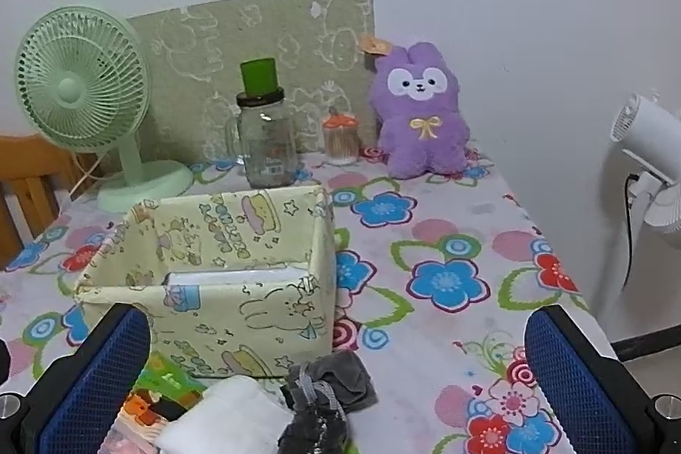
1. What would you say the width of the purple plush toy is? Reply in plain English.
Just about 11.9 cm.
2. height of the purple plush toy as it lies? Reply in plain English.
Its top is 15.1 cm up.
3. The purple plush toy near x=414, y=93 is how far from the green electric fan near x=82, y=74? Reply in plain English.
roughly 47.1 cm
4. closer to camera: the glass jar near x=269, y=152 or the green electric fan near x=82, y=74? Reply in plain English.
I'd say the green electric fan.
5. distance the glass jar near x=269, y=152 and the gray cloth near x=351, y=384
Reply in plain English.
Roughly 43.9 cm in a straight line.
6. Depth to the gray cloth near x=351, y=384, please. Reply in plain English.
The camera is 28.0 cm from the gray cloth near x=351, y=384.
